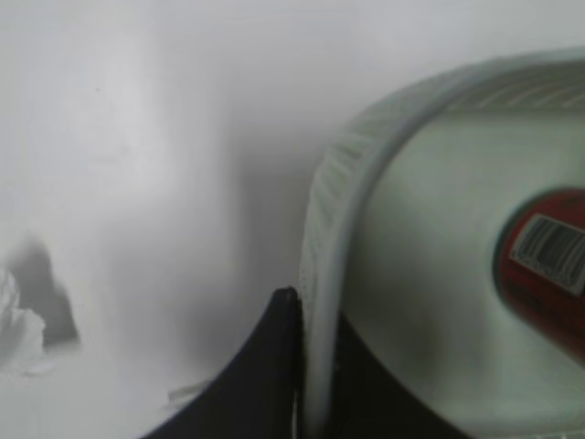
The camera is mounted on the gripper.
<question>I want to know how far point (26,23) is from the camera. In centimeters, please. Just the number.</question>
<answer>15.7</answer>
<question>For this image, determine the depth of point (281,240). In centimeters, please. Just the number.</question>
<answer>18.7</answer>
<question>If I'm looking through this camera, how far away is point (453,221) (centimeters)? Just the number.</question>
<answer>16.9</answer>
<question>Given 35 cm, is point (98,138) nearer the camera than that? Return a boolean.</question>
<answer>True</answer>
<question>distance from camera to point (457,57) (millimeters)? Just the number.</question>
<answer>185</answer>
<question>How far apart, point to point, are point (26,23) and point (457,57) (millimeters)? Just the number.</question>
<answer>162</answer>
